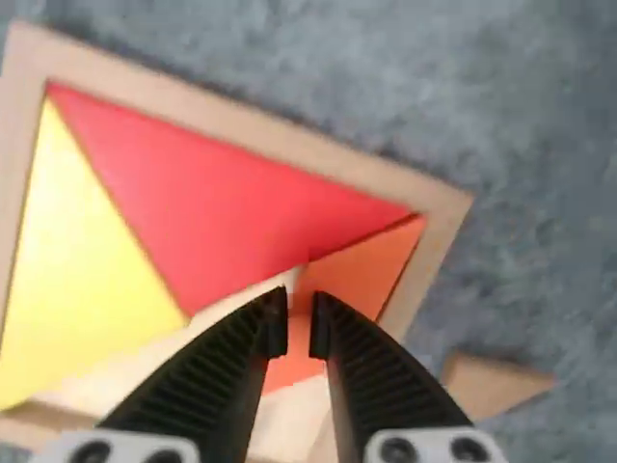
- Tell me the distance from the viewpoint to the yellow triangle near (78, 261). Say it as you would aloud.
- one hundred twenty-nine millimetres
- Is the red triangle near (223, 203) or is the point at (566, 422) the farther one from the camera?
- the point at (566, 422)
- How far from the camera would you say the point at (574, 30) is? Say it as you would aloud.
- one hundred thirteen millimetres
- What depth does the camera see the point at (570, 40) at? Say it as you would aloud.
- one hundred fourteen millimetres
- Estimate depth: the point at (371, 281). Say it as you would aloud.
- one hundred thirty millimetres
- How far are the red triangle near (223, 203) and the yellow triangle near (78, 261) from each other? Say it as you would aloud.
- forty-seven millimetres
